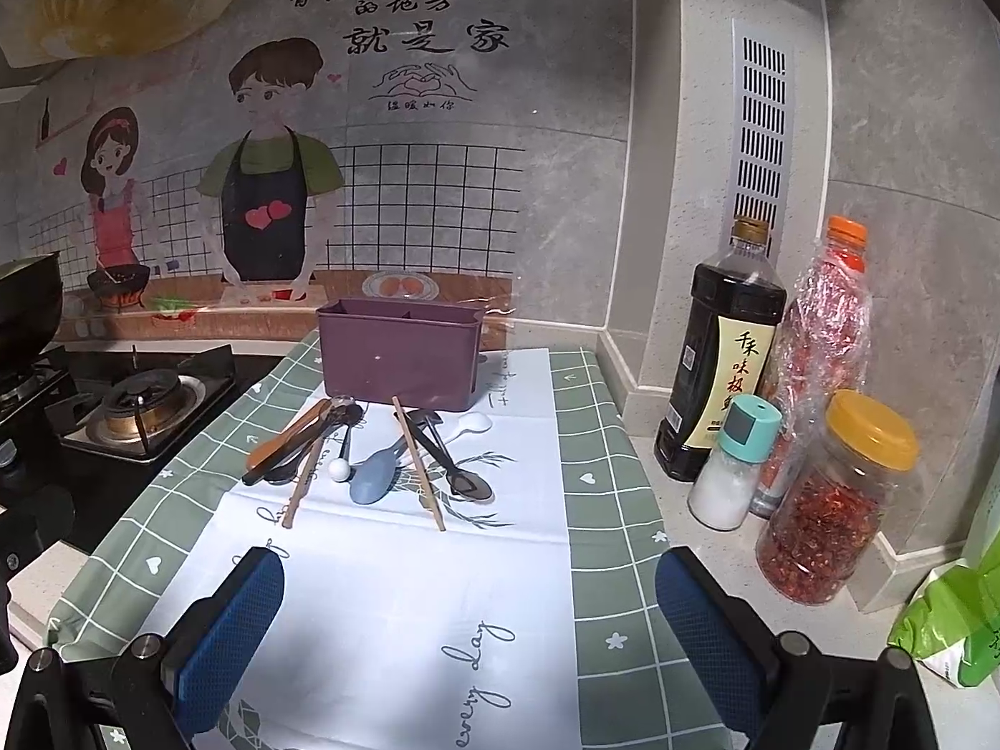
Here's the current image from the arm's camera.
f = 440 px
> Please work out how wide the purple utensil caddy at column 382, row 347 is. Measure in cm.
approximately 18.4 centimetres
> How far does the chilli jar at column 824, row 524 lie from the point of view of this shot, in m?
approximately 0.250 metres
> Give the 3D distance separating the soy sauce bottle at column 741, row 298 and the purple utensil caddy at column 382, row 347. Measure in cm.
approximately 37.0 centimetres
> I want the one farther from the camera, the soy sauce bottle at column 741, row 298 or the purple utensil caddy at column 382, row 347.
the purple utensil caddy
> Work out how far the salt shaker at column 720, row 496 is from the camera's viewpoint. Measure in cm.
approximately 34.4 centimetres
